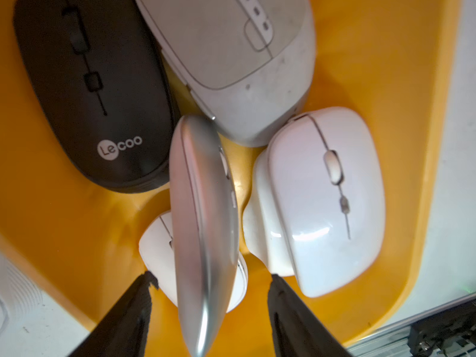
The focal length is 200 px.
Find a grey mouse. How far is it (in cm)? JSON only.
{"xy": [231, 44], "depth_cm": 7.9}
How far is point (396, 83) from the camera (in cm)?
8.2
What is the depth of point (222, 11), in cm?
7.6
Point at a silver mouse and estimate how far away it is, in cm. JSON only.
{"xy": [200, 214], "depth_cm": 8.0}
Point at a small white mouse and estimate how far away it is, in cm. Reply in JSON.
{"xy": [156, 245], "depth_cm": 13.2}
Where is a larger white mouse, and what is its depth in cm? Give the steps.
Position in the image: (322, 200)
Endpoints: (304, 113), (323, 295)
Size in pixels = √((323 − 304)² + (295 − 113)²) = 183 px
True size ≈ 9.9 cm
Depth = focal length × true size ÷ size in pixels = 200 × 9.9 ÷ 183 = 10.8 cm
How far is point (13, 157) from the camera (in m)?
0.08
